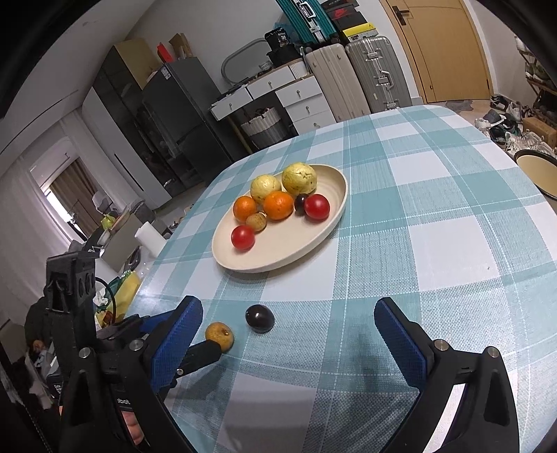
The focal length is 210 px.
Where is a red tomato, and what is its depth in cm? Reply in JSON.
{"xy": [316, 205], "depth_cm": 23.5}
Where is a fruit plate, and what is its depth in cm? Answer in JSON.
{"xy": [285, 241], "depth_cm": 25.3}
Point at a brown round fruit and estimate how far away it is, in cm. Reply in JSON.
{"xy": [219, 332], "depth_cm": 17.5}
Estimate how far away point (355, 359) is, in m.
0.131
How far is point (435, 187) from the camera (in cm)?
20.1
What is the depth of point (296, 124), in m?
1.653
